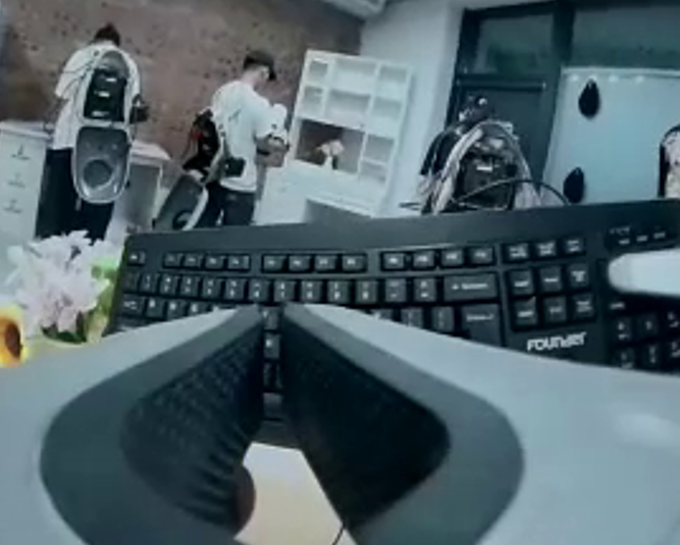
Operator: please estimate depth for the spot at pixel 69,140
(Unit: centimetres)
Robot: The spot at pixel 69,140 appears at a camera distance of 173.2 centimetres.
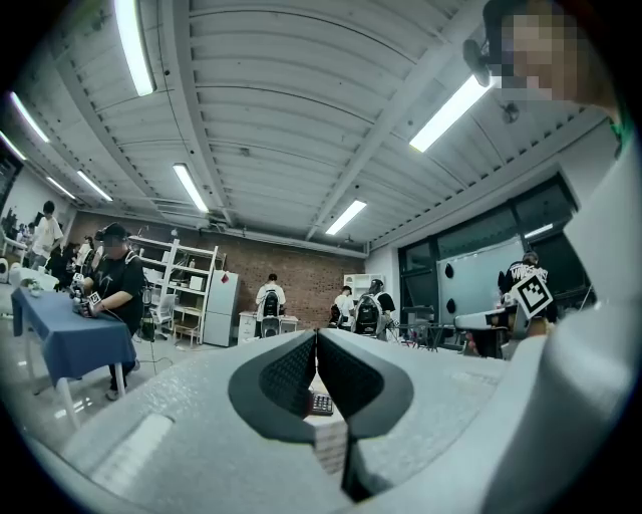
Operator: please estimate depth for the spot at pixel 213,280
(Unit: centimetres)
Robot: The spot at pixel 213,280 appears at a camera distance of 272.2 centimetres.
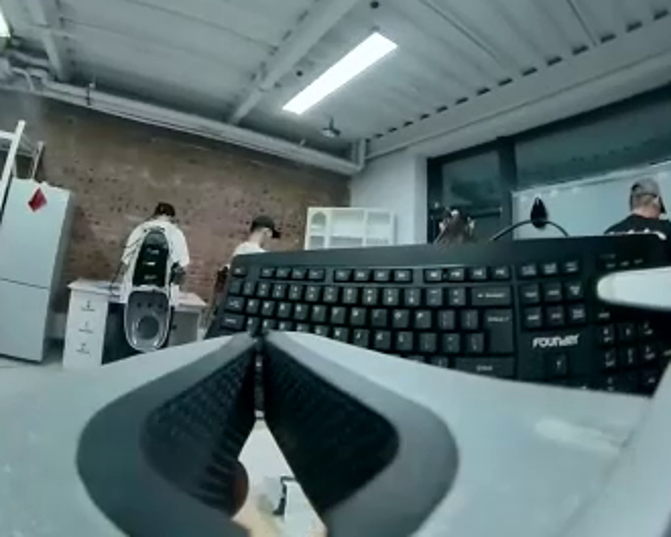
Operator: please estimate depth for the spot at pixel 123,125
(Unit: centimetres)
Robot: The spot at pixel 123,125 appears at a camera distance of 250.8 centimetres.
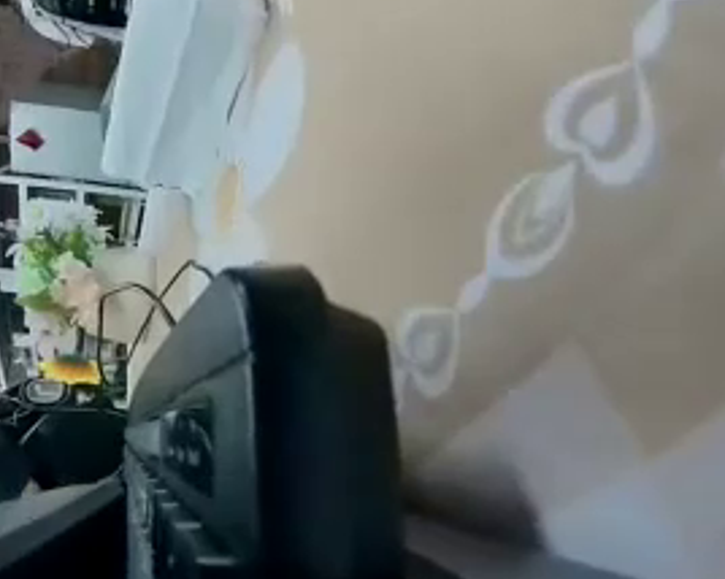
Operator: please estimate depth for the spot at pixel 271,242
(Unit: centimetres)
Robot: The spot at pixel 271,242 appears at a camera distance of 16.6 centimetres.
